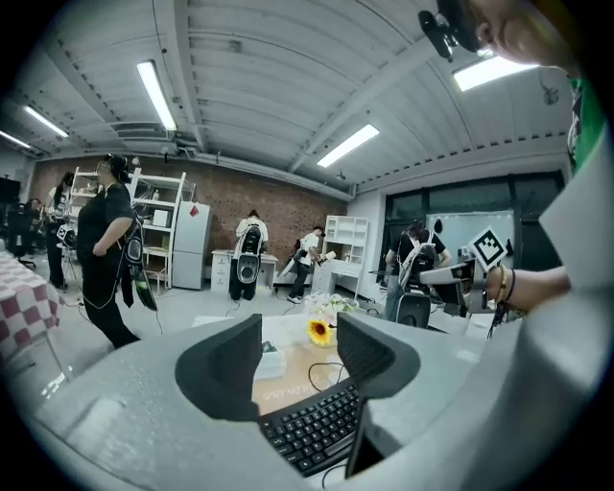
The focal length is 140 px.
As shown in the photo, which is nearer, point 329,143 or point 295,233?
point 329,143

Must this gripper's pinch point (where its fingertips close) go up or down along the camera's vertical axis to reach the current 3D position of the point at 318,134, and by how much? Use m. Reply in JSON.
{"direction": "up", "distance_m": 1.738}

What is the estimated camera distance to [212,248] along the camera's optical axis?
109.69 inches

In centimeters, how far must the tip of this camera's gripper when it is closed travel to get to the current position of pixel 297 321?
60.6

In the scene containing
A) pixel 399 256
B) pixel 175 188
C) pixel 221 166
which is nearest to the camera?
pixel 399 256

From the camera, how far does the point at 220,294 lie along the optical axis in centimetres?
229.9

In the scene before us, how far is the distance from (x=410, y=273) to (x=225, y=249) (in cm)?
316.5

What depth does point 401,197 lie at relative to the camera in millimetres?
3010

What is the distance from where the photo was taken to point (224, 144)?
2.440 meters

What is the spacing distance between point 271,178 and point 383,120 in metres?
2.556

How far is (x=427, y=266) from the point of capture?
3.392ft

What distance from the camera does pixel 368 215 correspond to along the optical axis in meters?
3.411

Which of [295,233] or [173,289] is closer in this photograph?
[173,289]

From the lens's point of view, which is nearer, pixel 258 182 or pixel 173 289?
pixel 173 289

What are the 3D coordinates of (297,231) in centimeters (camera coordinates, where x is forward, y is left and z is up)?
(360.3, 14.9, 28.1)

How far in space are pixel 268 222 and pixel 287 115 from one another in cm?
218.4

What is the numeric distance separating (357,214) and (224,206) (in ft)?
10.881

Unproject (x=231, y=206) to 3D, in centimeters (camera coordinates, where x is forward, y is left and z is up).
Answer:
(290.6, 156.4, 78.6)

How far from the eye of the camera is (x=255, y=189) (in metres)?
3.095

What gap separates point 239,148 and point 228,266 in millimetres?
2442

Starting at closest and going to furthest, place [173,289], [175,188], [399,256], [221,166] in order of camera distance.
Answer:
[399,256]
[173,289]
[175,188]
[221,166]

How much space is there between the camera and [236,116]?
170.7 cm

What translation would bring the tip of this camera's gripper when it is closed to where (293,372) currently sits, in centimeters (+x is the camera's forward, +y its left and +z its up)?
(22.2, 3.9, -31.9)

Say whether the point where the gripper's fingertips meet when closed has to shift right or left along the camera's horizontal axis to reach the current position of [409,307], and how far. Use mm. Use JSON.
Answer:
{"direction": "right", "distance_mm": 911}

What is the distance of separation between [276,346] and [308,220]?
134.12 inches

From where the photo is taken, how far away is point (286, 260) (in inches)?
138.77

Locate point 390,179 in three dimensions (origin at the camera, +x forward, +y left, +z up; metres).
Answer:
(2.779, -1.930, 1.400)
